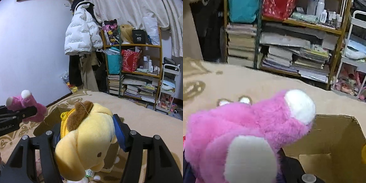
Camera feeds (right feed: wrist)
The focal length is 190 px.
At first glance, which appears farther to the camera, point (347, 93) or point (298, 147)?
point (347, 93)

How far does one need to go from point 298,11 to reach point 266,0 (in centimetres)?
22.8

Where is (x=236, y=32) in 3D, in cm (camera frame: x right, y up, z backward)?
(-21.1, 33.9, -105.6)

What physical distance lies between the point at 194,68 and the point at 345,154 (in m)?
0.48

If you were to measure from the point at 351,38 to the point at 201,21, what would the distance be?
916mm

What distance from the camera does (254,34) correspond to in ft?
3.44

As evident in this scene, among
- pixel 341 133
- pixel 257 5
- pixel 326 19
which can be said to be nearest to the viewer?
pixel 341 133

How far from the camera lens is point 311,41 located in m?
1.14

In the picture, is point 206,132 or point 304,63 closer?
point 206,132

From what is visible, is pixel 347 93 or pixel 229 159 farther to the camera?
pixel 347 93

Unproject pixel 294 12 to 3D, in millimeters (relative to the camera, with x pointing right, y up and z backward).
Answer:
(132, 453, -1061)

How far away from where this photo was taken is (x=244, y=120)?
91mm

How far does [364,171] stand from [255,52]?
0.86 metres

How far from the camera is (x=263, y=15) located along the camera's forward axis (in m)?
1.00

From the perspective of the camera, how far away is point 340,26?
102.3 cm

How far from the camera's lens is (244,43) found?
1.09 metres

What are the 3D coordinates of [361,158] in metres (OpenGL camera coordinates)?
(0.137, -0.099, -0.261)

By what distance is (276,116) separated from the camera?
0.09m

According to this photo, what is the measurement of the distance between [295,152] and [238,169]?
28.4 centimetres

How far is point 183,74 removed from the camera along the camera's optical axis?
0.53m

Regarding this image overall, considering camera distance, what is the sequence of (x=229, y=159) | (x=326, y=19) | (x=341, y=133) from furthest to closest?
(x=326, y=19) > (x=341, y=133) > (x=229, y=159)

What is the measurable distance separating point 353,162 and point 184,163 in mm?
278

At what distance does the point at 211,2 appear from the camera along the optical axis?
3.442 ft
